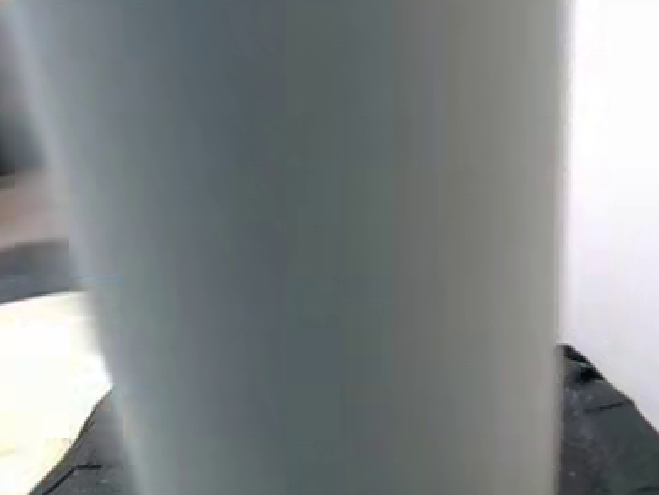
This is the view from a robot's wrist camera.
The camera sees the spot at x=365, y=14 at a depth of 0.043 m.
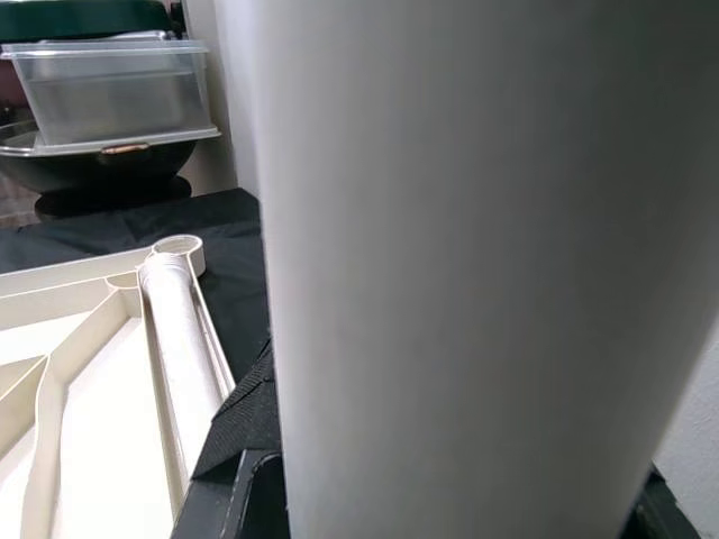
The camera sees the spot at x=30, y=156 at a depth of 0.679 m.
